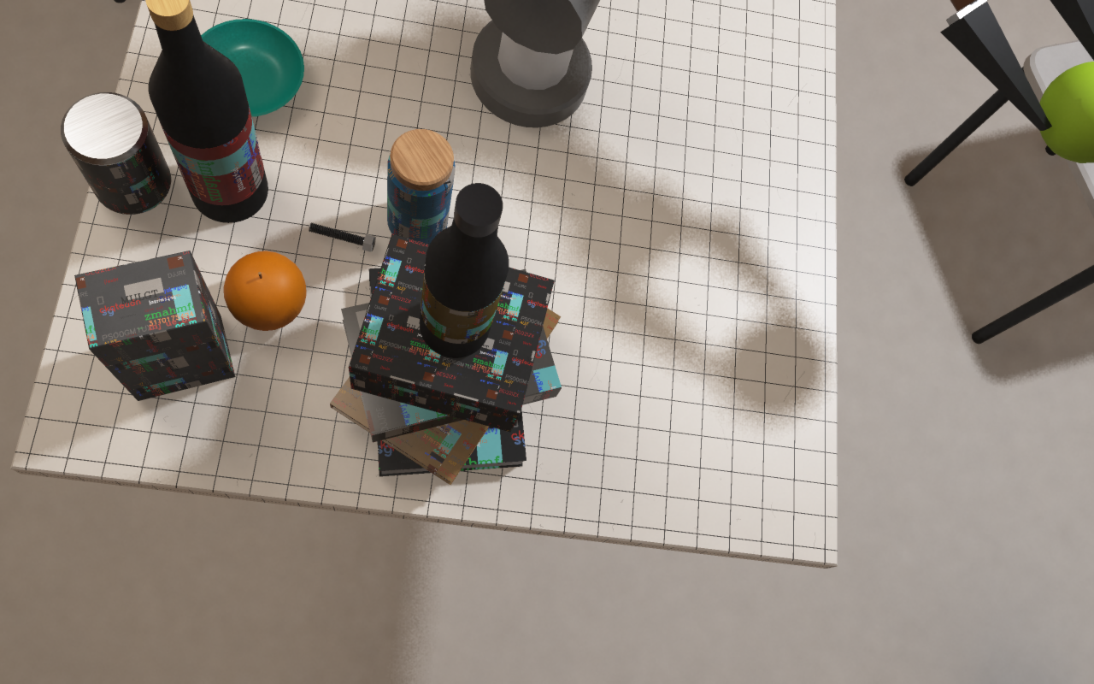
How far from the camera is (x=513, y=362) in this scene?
826 mm

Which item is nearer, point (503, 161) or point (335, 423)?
point (335, 423)

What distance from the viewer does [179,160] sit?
0.872 m

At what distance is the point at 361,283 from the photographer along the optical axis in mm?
978

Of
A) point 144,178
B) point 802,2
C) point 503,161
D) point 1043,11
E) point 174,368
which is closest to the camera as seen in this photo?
point 174,368

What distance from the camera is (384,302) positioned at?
0.825m

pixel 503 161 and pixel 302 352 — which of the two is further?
pixel 503 161

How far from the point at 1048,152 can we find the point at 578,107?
1.641 metres

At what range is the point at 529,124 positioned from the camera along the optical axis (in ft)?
3.455

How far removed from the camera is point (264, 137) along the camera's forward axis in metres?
1.011

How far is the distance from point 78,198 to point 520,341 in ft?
4.513

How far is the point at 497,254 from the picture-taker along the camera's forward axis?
2.206ft

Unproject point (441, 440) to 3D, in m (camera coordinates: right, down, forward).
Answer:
(-0.097, 0.091, 0.897)

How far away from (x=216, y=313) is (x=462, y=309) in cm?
31.2

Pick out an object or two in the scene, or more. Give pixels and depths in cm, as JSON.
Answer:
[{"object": "bowl", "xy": [260, 61], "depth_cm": 103.3}, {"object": "box", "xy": [437, 377], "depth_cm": 81.1}]

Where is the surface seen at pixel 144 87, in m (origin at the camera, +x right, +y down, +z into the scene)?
(-0.417, -0.263, 1.007)

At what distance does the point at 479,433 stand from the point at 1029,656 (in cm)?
148.0

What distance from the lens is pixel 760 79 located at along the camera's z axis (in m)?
1.132
